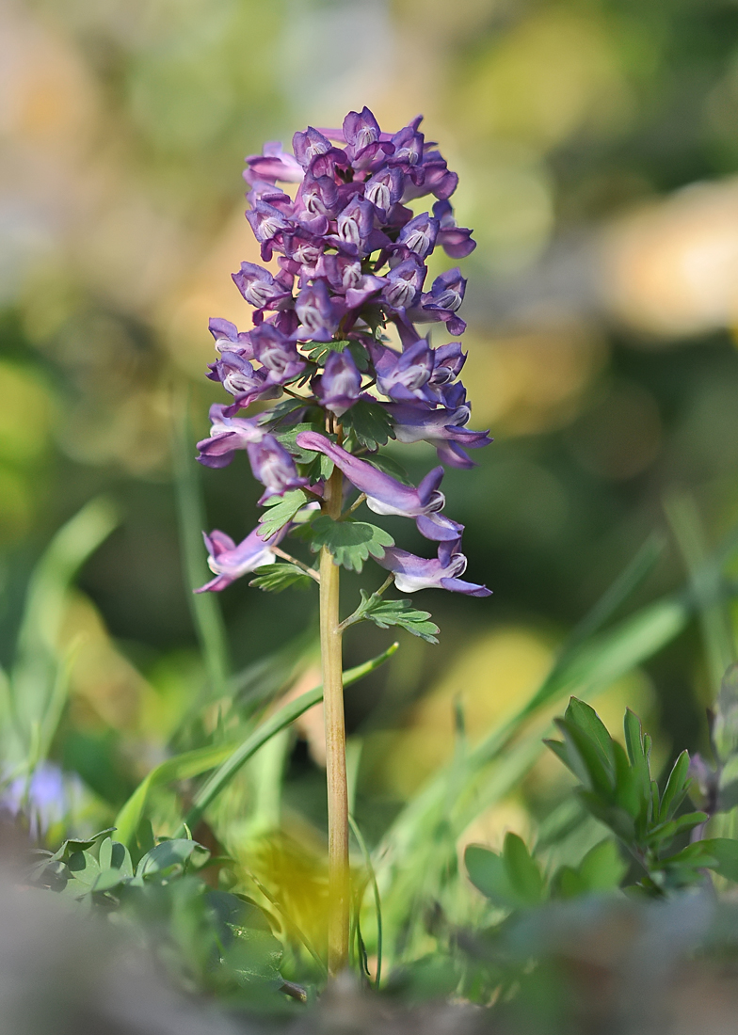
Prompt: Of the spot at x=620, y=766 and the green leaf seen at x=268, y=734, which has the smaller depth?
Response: the spot at x=620, y=766

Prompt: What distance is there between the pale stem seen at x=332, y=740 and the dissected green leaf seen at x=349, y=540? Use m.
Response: ~0.028m

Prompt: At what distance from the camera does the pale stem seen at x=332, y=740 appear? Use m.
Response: ~0.162m

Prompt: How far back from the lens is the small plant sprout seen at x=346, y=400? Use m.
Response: ~0.159m

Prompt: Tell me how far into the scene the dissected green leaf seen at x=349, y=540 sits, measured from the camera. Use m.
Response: ~0.163m

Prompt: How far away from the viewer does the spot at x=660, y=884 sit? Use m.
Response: ~0.147m

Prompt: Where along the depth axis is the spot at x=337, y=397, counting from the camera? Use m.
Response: ~0.159m

